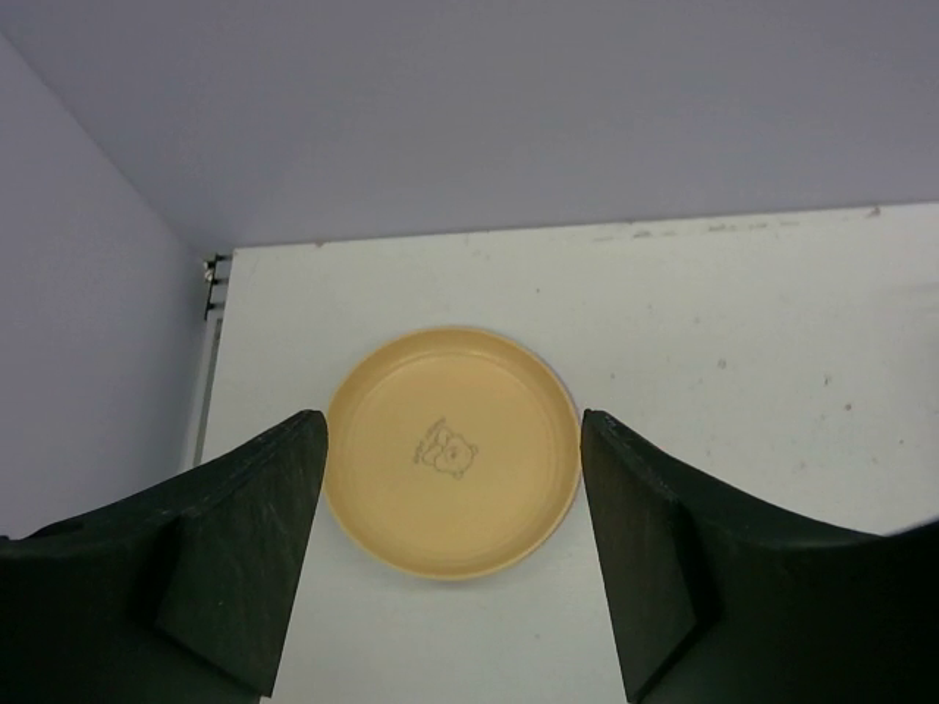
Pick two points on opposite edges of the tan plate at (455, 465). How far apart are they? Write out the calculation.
Real size: about 19.3 cm
Opposite edges: (451, 329), (451, 578)
Size in pixels = 578 - 329 = 249 px
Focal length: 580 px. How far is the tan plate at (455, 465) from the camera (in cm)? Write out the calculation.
Distance = focal length * real size / size in pixels = 580 * 19.3 / 249 = 45.0 cm
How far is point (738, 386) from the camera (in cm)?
49.4
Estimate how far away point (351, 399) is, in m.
0.459
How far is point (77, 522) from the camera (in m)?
0.078
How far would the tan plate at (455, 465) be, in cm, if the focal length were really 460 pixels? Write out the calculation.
Distance = focal length * real size / size in pixels = 460 * 19.3 / 249 = 35.7 cm
